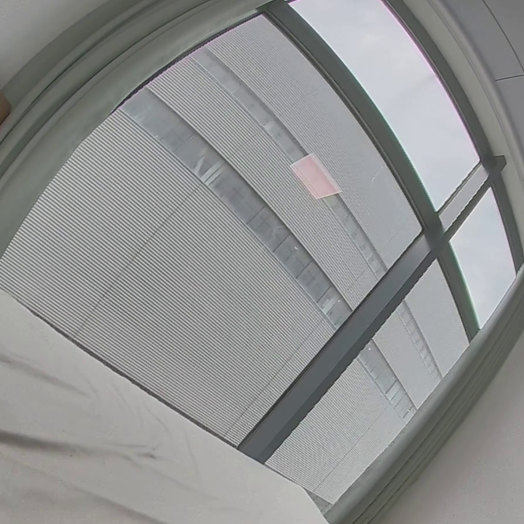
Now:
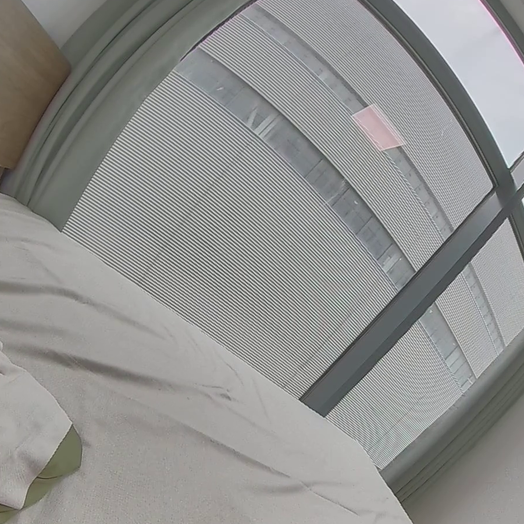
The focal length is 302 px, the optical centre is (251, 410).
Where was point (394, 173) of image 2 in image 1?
[332, 219]
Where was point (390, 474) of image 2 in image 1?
[334, 516]
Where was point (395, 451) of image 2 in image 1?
[338, 492]
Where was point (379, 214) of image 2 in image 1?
[310, 261]
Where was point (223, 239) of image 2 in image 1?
[154, 288]
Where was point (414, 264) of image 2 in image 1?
[351, 304]
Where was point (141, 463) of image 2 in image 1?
out of view
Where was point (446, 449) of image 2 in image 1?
[390, 485]
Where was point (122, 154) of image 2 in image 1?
[55, 200]
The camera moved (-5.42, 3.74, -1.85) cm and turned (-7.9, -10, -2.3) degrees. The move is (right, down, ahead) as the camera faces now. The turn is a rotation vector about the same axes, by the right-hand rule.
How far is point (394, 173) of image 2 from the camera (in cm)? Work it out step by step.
Match in image 1: (332, 219)
Lens distortion: too large to triangulate
Estimated depth ≈ 102.1 cm
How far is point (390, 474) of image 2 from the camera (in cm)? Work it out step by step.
Match in image 1: (334, 516)
Lens distortion: too large to triangulate
Estimated depth ≈ 172.9 cm
